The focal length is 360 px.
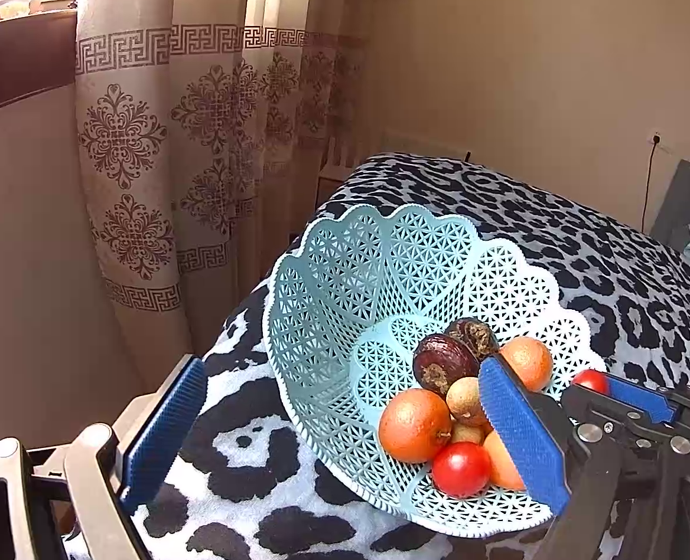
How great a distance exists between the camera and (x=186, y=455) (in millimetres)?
153

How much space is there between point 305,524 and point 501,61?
172.6cm

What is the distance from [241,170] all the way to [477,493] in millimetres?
779

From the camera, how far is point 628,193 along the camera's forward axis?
4.491ft

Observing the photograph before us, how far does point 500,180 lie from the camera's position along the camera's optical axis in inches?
20.10

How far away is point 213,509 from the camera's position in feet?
0.440

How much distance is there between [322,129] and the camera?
130.3 cm

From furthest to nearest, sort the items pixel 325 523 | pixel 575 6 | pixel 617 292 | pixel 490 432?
pixel 575 6 → pixel 617 292 → pixel 490 432 → pixel 325 523

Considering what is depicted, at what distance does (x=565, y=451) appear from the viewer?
0.216ft

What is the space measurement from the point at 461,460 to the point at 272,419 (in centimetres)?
9.9

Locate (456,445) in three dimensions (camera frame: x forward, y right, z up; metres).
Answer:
(0.160, 0.055, -0.082)

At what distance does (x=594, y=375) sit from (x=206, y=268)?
65.8 cm

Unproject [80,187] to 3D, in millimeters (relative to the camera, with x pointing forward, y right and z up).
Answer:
(442, -410, 137)

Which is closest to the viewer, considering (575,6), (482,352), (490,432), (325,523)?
(325,523)

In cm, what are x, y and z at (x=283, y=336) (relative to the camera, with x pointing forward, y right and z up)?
(17.8, -3.1, -2.8)

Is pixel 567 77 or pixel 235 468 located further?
pixel 567 77

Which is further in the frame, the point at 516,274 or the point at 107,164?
the point at 107,164

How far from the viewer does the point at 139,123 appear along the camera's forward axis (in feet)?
1.285

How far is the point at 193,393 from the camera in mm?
95

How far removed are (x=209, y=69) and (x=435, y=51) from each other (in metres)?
1.275

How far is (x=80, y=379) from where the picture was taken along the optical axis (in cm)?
53.1

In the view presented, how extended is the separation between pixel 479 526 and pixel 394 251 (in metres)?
0.190
